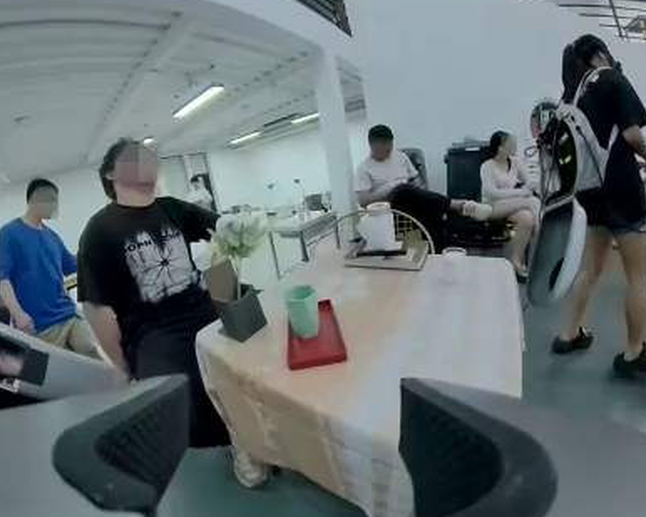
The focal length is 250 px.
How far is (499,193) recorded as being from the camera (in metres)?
1.905

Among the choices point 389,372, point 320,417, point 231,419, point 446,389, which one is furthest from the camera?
point 231,419

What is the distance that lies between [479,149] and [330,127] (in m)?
1.579

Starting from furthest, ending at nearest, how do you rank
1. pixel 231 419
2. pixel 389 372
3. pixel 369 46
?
pixel 369 46, pixel 231 419, pixel 389 372

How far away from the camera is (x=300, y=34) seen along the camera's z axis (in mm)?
2012

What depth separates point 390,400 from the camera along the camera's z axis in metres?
0.323

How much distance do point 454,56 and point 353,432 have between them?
3696mm

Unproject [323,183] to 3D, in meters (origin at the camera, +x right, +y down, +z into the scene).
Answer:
(0.033, -1.484, 4.869)

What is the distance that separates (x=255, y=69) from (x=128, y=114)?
197.7 centimetres

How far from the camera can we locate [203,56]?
6.978 feet

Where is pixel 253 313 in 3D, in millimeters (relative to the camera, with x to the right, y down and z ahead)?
(-149, 121, 528)

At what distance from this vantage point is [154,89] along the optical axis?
7.858 ft

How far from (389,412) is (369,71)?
151.96 inches

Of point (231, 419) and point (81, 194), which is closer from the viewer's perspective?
point (231, 419)

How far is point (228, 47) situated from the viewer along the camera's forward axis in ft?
7.003

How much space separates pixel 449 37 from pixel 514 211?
2.330 metres

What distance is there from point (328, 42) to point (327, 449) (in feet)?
11.528

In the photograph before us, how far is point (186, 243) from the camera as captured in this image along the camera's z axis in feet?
2.882

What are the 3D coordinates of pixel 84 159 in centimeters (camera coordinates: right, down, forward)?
(-447.7, -188.4, 337.3)

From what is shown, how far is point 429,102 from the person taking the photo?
273.6 centimetres

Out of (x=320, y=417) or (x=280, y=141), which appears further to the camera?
(x=280, y=141)

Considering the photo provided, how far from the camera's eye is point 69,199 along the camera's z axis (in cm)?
327.3
